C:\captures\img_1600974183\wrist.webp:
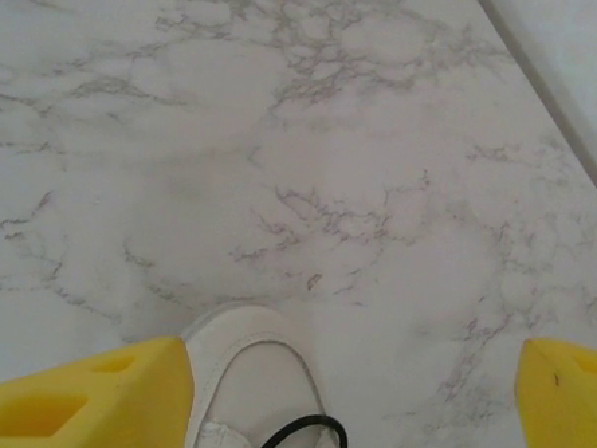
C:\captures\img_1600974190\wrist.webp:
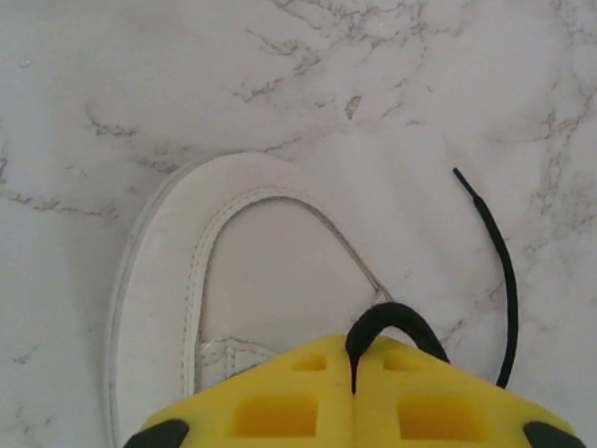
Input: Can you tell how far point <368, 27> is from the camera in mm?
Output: about 254 millimeters
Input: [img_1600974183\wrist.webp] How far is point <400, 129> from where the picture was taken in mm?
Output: about 427 millimeters
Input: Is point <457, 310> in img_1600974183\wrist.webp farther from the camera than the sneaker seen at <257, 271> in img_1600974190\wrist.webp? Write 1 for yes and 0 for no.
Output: 1
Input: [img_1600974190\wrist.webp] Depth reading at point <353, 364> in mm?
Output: about 81 millimeters
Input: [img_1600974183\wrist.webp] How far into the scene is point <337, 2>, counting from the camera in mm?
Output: about 461 millimeters
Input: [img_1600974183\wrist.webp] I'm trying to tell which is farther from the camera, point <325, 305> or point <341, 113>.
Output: point <341, 113>
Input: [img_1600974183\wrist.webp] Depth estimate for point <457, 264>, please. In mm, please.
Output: about 389 millimeters
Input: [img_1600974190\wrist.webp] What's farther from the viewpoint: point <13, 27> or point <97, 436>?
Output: point <13, 27>
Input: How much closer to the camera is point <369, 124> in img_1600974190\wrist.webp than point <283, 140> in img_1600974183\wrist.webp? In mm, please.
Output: 120 millimeters
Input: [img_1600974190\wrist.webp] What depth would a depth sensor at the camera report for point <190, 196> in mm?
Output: about 151 millimeters
